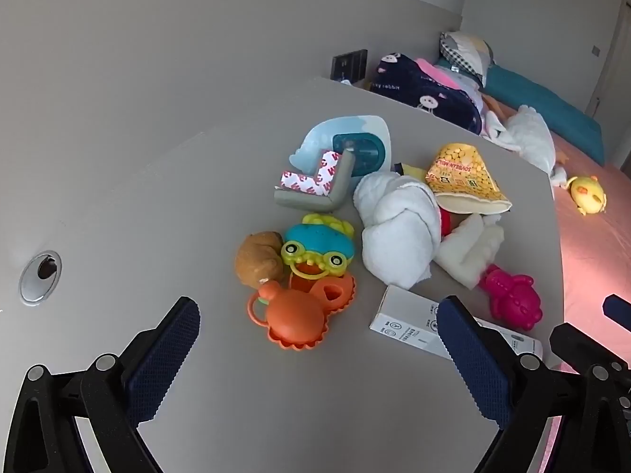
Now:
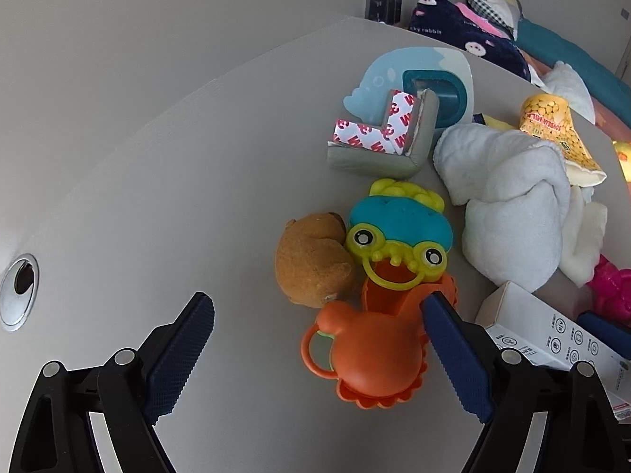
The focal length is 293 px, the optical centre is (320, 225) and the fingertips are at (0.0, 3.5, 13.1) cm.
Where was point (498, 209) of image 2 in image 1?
[374, 229]
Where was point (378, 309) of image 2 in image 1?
[297, 288]
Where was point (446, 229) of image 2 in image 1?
[349, 244]
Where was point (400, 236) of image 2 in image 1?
[314, 248]
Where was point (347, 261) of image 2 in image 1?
[274, 259]
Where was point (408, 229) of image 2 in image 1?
[320, 244]
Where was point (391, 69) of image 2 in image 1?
[324, 134]
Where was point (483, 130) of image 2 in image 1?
[387, 176]
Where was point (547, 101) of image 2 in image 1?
[453, 149]
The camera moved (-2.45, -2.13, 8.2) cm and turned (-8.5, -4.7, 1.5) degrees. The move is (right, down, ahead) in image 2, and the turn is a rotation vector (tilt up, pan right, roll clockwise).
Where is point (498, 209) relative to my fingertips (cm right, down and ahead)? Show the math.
Match in image 1: (374, 229)
Lens distortion: too large to triangulate
Estimated depth ≈ 11.4 cm
Right of the camera ≈ 8.0 cm
Down from the camera ≈ -0.7 cm
Offset = (right, down, depth) - fingertips = (8.0, -0.7, 11.4) - (0.0, 3.5, 13.1) = (8.0, -4.2, -1.7) cm
Would closing now pinch that exact spot? no
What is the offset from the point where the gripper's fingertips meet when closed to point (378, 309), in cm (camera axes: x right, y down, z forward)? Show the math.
Match in image 1: (297, 288)
Lens distortion: small
With the camera's turn undone = (297, 288) rotated by (8.5, 4.7, -1.5) degrees = (322, 244)
Disparity in y = 244 - 309 = -65 px
Pixels from centre = 244 - 225 = 19 px
Depth = (focal length * move down - pixels from centre * move ahead) / disparity = (293 * (-2.13) - 19 * 8.2) / (-65) = (-624.09 - 155.8) / (-65) = -779.89 / (-65) = 12.0 cm
Right of the camera ≈ 2.5 cm
Down from the camera ≈ 3.6 cm
Offset = (right, down, depth) - fingertips = (2.5, 3.6, 12.0) - (0.0, 3.5, 13.1) = (2.5, 0.1, -1.1) cm
Would closing now pinch that exact spot? maybe
